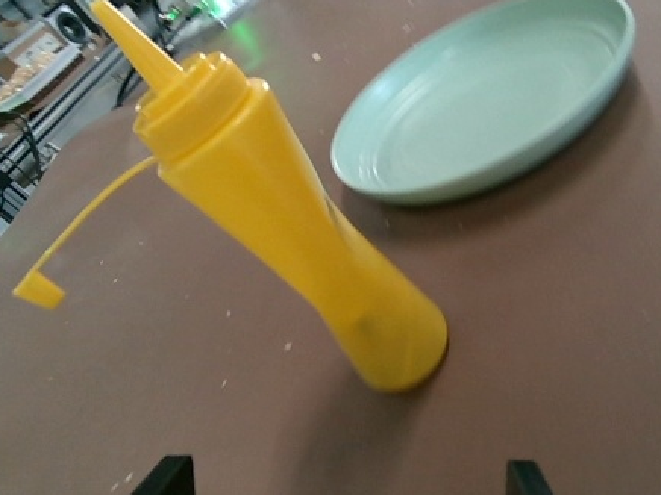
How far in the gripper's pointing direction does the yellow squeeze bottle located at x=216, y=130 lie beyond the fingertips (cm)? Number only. 2.1
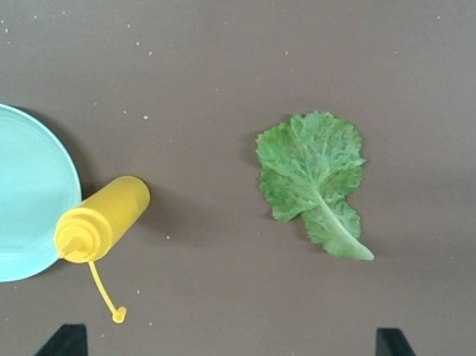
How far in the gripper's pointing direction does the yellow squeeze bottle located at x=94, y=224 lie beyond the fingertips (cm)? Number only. 23.2
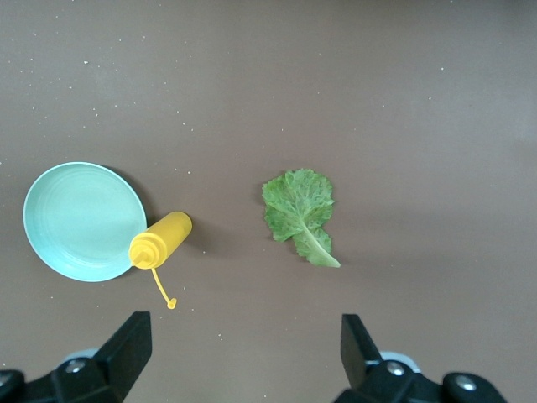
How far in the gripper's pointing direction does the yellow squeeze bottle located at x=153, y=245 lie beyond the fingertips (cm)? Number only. 22.9
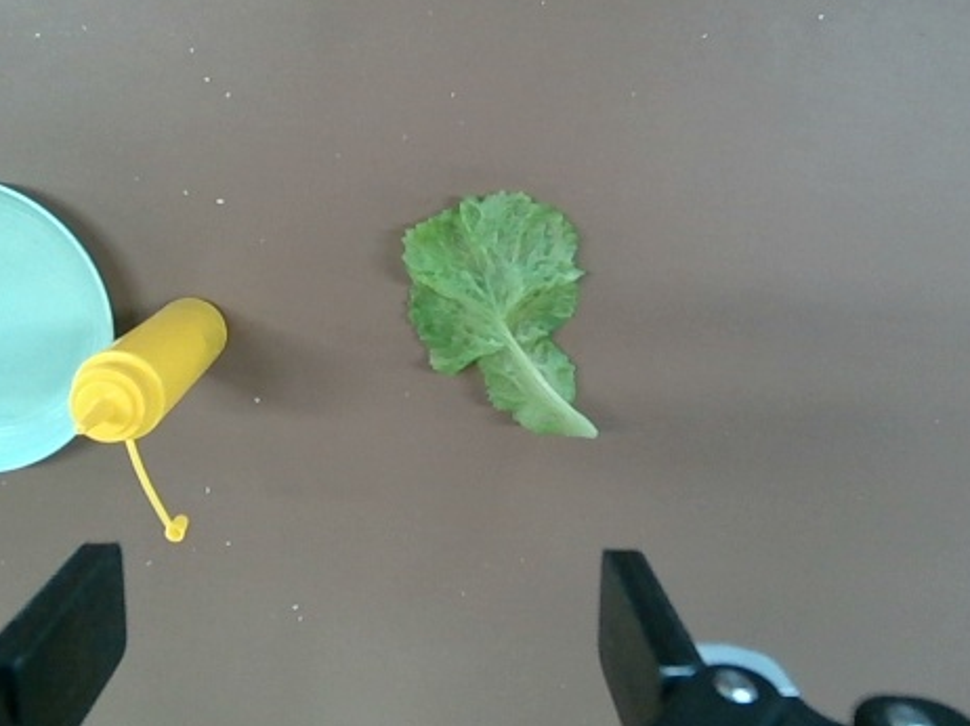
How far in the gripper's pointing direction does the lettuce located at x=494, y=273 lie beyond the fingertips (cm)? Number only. 35.7
